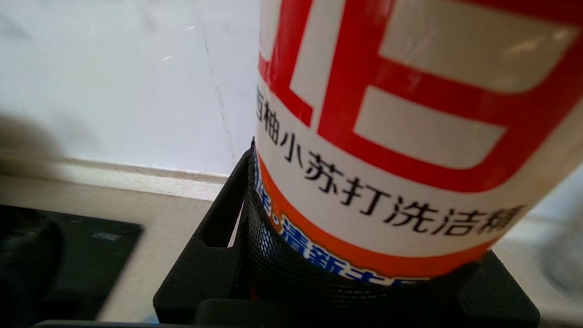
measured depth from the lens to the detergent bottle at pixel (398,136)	1.8 inches
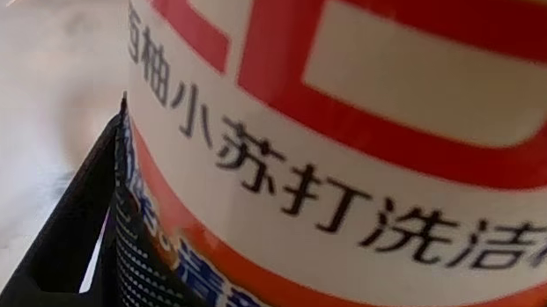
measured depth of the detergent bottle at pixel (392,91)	1.9 inches
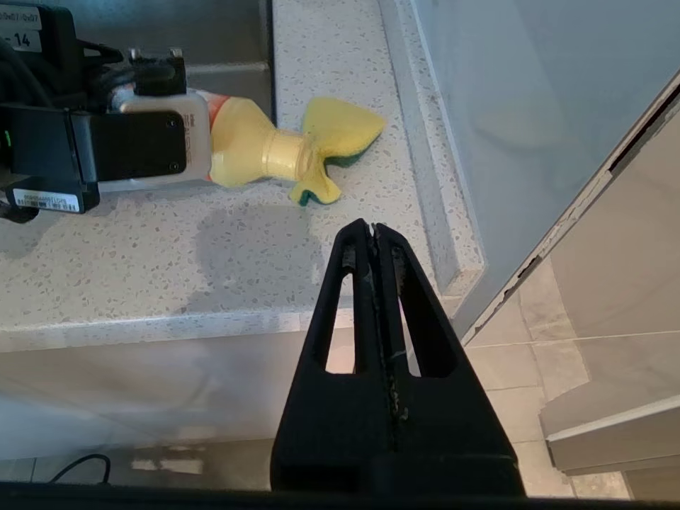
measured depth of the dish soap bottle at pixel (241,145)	9.3 inches
